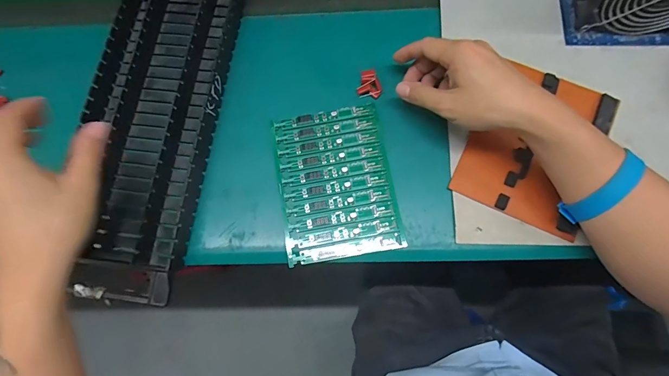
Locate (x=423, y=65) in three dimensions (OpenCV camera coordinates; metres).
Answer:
(0.098, -0.136, 0.389)

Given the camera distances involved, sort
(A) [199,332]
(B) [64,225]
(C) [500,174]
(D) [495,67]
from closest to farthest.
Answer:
(B) [64,225] < (D) [495,67] < (C) [500,174] < (A) [199,332]

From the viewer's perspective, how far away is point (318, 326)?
104.0cm

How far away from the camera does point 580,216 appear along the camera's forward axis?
1.060 ft

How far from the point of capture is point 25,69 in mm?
446

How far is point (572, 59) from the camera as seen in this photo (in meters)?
0.409

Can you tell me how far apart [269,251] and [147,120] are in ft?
0.704

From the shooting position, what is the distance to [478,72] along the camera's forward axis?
31.5 centimetres

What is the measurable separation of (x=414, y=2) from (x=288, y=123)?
0.220m

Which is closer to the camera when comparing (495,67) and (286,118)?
(495,67)

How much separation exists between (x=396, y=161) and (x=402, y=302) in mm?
251

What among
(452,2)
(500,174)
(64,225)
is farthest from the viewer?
(452,2)

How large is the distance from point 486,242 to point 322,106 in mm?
231

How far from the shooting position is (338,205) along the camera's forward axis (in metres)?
0.372

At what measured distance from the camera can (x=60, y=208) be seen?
0.260 metres

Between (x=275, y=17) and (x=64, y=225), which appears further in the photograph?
(x=275, y=17)

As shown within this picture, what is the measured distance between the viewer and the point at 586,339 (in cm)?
53.0

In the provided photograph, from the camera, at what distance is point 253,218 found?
37.8 centimetres

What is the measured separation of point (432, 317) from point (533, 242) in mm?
226

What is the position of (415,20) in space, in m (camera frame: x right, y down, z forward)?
(0.098, -0.202, 0.425)

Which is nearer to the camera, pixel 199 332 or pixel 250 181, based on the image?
pixel 250 181

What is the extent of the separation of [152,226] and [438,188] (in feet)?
1.007

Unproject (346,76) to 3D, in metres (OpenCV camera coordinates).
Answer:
(0.014, -0.133, 0.418)
